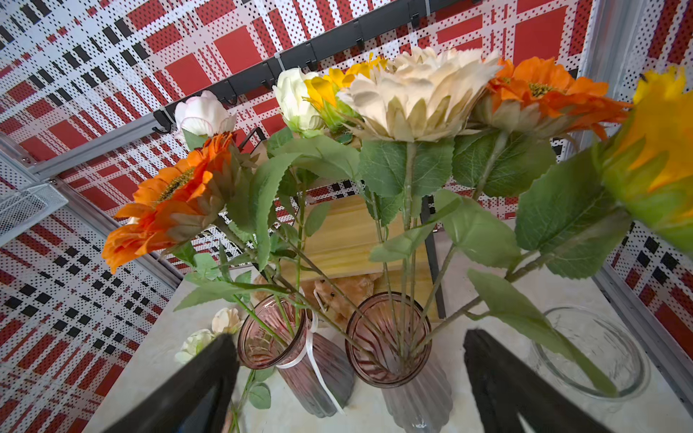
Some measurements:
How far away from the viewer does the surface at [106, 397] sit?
61.7 centimeters
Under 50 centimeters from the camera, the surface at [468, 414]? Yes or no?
yes
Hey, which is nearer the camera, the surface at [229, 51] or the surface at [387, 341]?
the surface at [387, 341]
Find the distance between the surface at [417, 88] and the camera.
12.6 centimeters
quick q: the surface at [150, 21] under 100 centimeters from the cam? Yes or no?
yes
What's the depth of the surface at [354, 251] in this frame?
42.7 centimeters
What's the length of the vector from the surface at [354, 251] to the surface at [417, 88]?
32.7 centimeters
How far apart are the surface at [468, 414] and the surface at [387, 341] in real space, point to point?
19.0 centimeters
